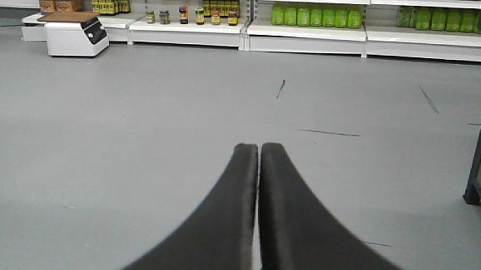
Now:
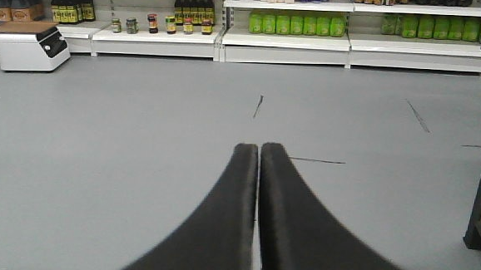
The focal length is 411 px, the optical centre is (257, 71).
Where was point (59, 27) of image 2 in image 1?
[99, 17]
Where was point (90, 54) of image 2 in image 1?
[126, 42]
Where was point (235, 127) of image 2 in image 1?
[261, 105]
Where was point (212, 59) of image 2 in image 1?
[238, 48]
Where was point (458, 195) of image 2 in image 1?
[461, 163]
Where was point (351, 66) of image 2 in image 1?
[367, 56]
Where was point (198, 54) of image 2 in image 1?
[225, 43]
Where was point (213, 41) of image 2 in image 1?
[239, 31]
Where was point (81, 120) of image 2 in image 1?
[124, 97]
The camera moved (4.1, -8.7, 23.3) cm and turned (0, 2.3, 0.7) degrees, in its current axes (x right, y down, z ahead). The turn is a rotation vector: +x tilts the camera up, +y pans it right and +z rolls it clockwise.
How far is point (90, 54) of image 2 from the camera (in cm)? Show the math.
Match in image 1: (126, 42)
Lens distortion: small
Corrected for the turn = (126, 42) rotated by (0, -2.3, -0.7) degrees = (107, 43)
Parallax in x = 107 - 90 = 17 px
Pixels from centre = 107 - 257 = -150 px
Depth = (focal length * move right - pixels from centre * move ahead) / parallax = (411 * 4.1 - (-150) * 23.3) / 17 = (1685.1 - (-3495)) / 17 = 5180.1 / 17 = 304.7 cm
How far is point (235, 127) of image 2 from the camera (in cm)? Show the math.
Match in image 1: (261, 105)
Lens distortion: small
Corrected for the turn = (261, 105) rotated by (0, -2.3, -0.7) degrees = (245, 105)
Parallax in y = 105 - 127 = -22 px
Pixels from centre = 105 - 71 = 34 px
Depth = (focal length * move down - pixels from centre * move ahead) / parallax = (411 * (-8.7) - 34 * 23.3) / (-22) = (-3575.7 - 792.2) / (-22) = -4367.9 / (-22) = 198.5 cm
